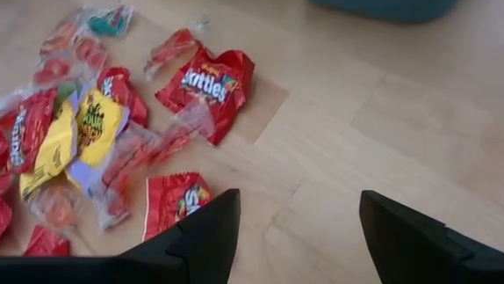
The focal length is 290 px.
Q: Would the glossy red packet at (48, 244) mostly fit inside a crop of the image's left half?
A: yes
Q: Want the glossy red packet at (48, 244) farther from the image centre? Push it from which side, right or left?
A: right
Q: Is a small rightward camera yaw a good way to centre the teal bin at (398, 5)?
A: yes
